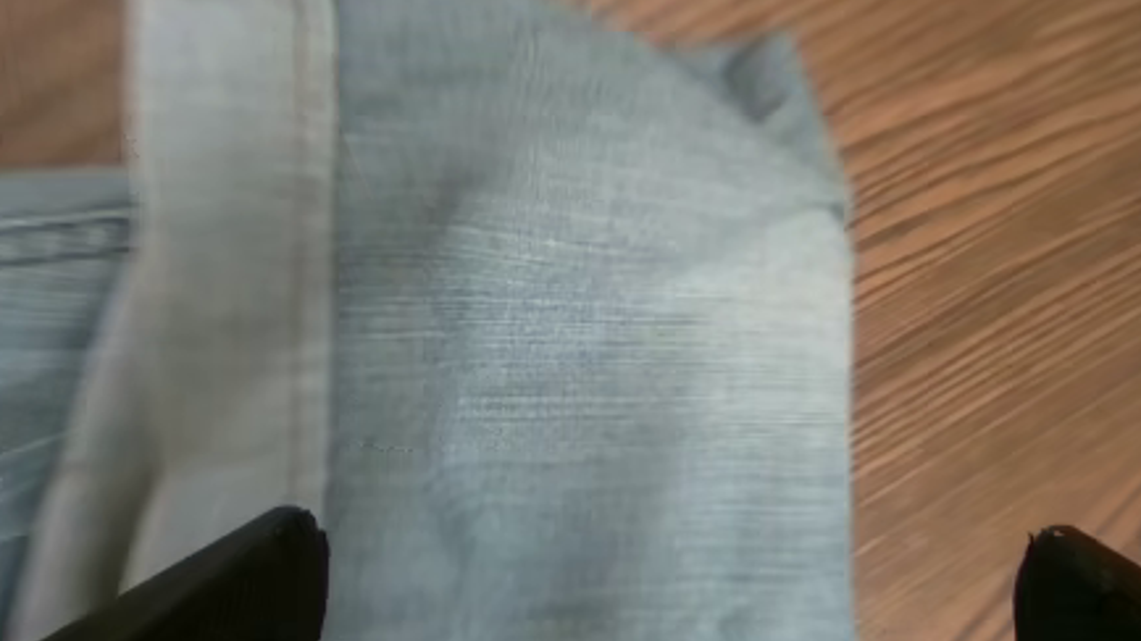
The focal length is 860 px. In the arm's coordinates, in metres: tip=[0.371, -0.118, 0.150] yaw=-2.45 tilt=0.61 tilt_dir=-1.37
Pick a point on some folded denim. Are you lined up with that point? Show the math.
Folded denim: pixel (574, 358)
Spot straight below the gripper: (527, 436)
Gap right in the picture ≈ 0.011 m
Gap up in the picture ≈ 0.018 m
Picture right, in the arm's axes = (cos(yaw), sin(yaw)) = (cos(-2.45), sin(-2.45)) = (-0.770, -0.638)
Picture up, in the arm's axes = (-sin(yaw), cos(yaw)) = (0.638, -0.770)
Move = gap right × picture right + gap up × picture up = 0.011 × (-0.770, -0.638) + 0.018 × (0.638, -0.770) = (0.003, -0.021) m
Goal = tip + move = (0.371, -0.118) + (0.003, -0.021) = (0.374, -0.139) m
Length of the move = √(0.003² + (-0.021)²) = 0.021 m
Lined up (within 0.02 m)? 0.021 ≥ 0.02, so no
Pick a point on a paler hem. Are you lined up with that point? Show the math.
Paler hem: pixel (232, 203)
Spot straight below the gripper: (527, 436)
Gap right in the picture ≈ -0.060 m
Gap up in the picture ≈ 0.048 m
Picture right, in the arm's axes = (cos(yaw), sin(yaw)) = (cos(-2.45), sin(-2.45)) = (-0.770, -0.638)
Picture up, in the arm's axes = (-sin(yaw), cos(yaw)) = (0.638, -0.770)
Move = gap right × picture right + gap up × picture up = -0.060 × (-0.770, -0.638) + 0.048 × (0.638, -0.770) = (0.077, 0.001) m
Goal = tip + move = (0.371, -0.118) + (0.077, 0.001) = (0.448, -0.117) m
Length of the move = √(0.077² + 0.001²) = 0.077 m
Lined up (within 0.02 m)? 0.077 ≥ 0.02, so no
